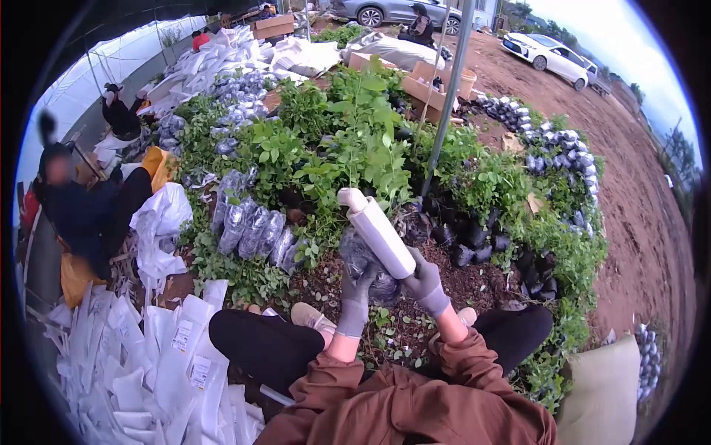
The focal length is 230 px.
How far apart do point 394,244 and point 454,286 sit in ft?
2.077

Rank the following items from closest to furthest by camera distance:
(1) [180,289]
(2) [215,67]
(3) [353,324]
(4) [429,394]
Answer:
(4) [429,394]
(3) [353,324]
(1) [180,289]
(2) [215,67]

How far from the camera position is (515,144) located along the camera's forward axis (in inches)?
59.33

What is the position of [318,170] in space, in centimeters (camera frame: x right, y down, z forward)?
(-13.1, -17.9, 66.7)

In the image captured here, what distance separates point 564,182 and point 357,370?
5.584 feet

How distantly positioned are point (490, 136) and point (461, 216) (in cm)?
116.1

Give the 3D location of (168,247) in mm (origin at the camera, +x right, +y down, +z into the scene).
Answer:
(-902, 84, 777)

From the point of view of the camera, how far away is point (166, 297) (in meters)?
0.720

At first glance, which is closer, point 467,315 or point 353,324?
point 353,324

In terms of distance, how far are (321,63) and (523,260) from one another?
2448mm

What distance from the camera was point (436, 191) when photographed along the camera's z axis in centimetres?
99.0

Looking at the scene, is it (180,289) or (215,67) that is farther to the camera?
(215,67)

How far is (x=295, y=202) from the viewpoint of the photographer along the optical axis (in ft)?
2.984

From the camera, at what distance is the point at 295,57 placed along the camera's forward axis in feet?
5.629

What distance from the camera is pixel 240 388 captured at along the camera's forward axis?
1.780 ft

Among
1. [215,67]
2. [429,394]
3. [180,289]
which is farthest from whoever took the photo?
[215,67]

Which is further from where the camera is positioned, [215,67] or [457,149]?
[215,67]

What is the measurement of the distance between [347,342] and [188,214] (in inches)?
40.22

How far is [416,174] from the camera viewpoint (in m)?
1.014

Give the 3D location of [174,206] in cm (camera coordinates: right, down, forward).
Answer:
(-91.0, -11.4, 82.9)

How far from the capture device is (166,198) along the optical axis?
0.727 metres

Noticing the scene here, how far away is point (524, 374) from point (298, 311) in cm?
84.3

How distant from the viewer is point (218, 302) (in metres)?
0.692
